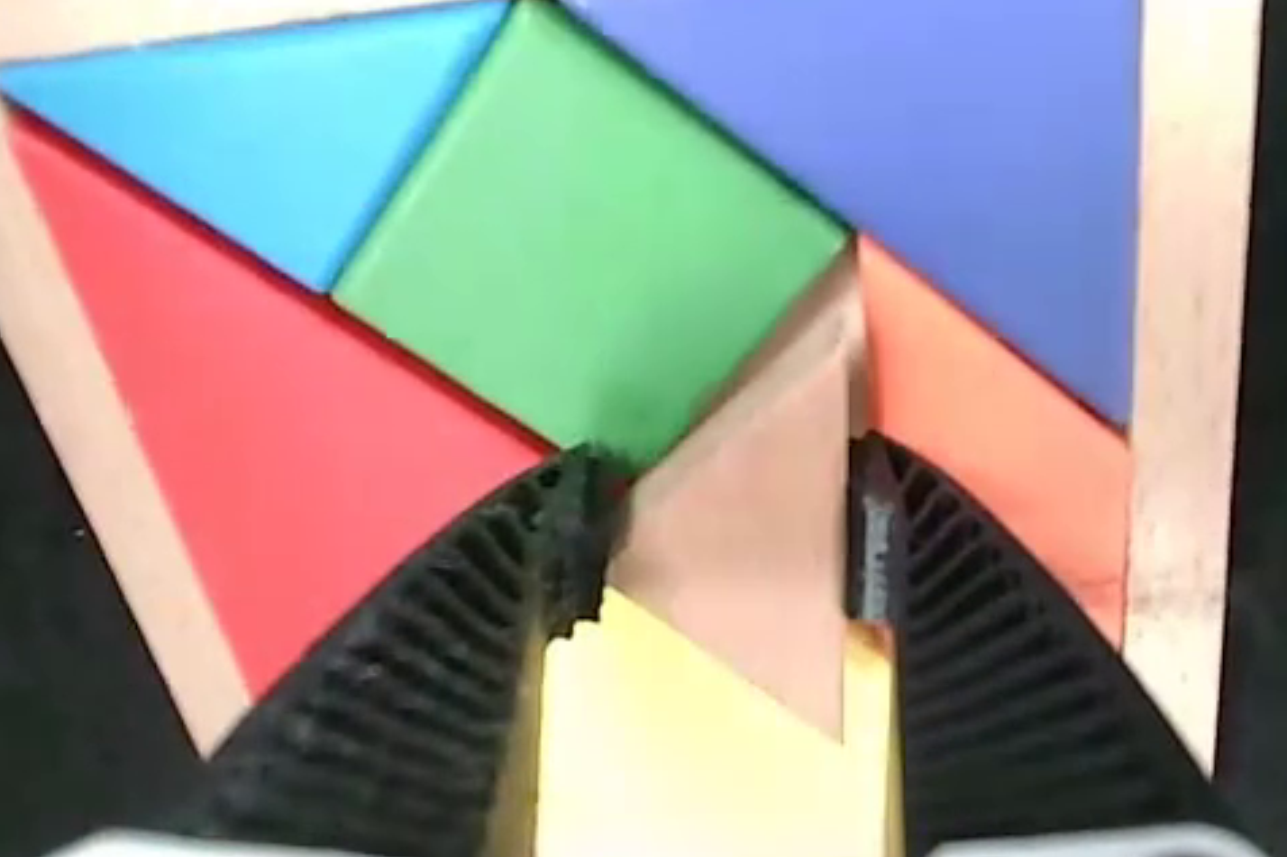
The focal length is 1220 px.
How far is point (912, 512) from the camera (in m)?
0.124
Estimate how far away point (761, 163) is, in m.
0.122
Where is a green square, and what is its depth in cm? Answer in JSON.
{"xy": [590, 258], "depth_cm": 12.7}
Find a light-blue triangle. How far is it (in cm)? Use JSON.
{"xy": [266, 136], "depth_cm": 12.2}
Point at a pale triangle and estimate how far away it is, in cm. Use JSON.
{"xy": [753, 555], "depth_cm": 13.0}
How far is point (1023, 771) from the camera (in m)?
0.088
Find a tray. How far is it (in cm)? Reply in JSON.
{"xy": [1207, 231], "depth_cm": 12.5}
